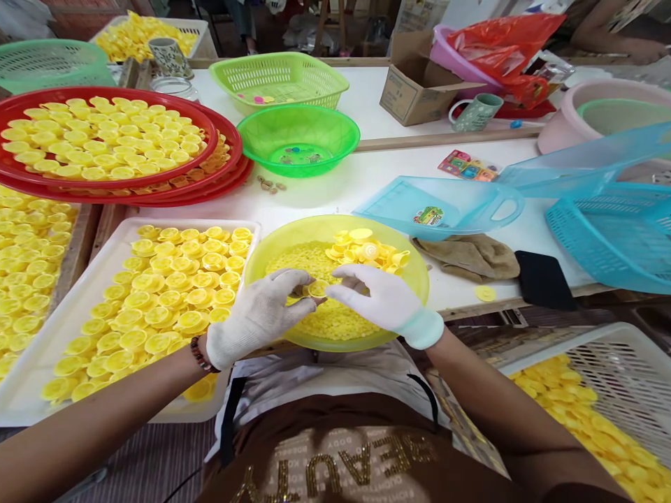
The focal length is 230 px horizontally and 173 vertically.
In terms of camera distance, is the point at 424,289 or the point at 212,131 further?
the point at 212,131

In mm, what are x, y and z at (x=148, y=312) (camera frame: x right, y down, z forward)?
(-274, 120, 329)

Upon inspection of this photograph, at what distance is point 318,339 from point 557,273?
497 millimetres

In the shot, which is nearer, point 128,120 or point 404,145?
point 128,120

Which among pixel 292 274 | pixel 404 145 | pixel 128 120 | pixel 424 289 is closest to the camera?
pixel 292 274

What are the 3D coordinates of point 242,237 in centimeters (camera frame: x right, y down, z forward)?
(-17.6, -3.6, 42.4)

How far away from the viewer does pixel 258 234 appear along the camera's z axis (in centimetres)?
41.9

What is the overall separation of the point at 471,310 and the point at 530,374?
0.499 m

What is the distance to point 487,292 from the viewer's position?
1.520 ft

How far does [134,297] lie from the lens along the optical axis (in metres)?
0.337

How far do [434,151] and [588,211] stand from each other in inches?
18.54

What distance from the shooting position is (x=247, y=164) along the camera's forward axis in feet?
1.661

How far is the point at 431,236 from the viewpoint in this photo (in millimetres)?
498

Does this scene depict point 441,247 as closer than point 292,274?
No

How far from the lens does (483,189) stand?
54.0 cm

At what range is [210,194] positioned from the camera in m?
0.490

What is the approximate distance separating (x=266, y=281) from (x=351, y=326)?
0.165m

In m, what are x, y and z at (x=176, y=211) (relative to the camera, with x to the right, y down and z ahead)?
(-0.356, -0.119, 0.495)

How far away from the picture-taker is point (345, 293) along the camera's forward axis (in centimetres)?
27.2

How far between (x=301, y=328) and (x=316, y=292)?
0.083m

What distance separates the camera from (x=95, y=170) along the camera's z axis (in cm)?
34.7

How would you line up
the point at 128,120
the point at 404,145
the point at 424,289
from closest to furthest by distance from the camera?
the point at 424,289 < the point at 128,120 < the point at 404,145

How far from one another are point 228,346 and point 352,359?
29.0 centimetres
